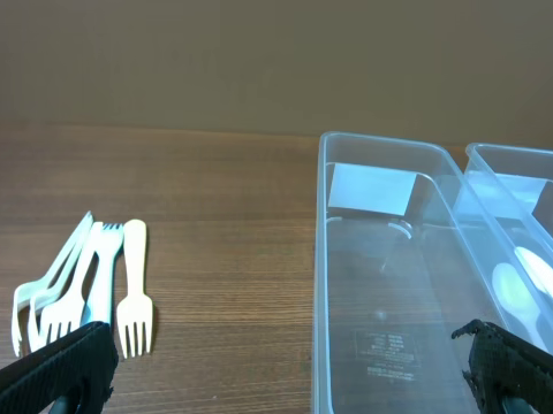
### The white spoon located at (509, 288): how far in front of the fingers, along the direction the hand points? Measure in centimeters. No need to be exact. Number only.
17

### If you want to line up with the white spoon located at (509, 288), is it a left or a right move?
right

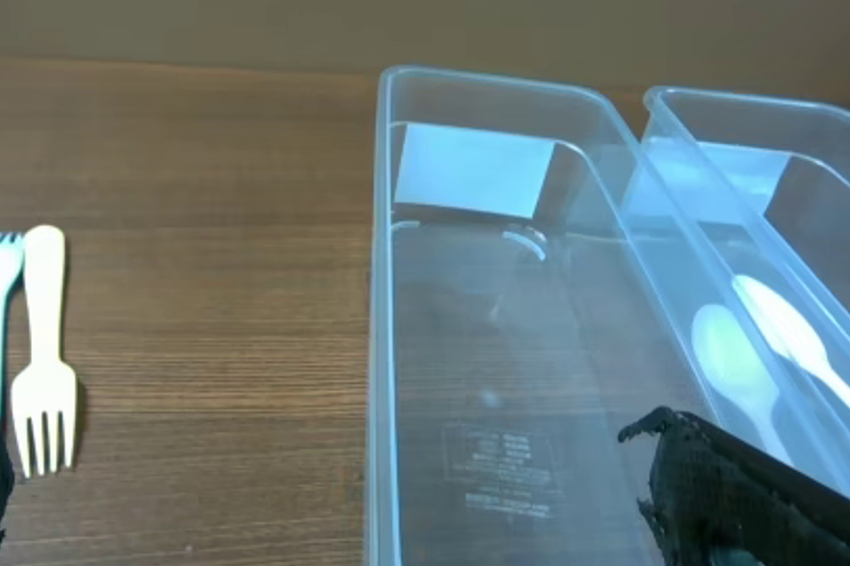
### The white spoon located at (734, 368): how far in front of the fingers, along the direction the hand points? Measure in centimeters. No need to be exact. Number only.
16

### If you want to line up with the white spoon located at (734, 368), is it a left or a right move?
right

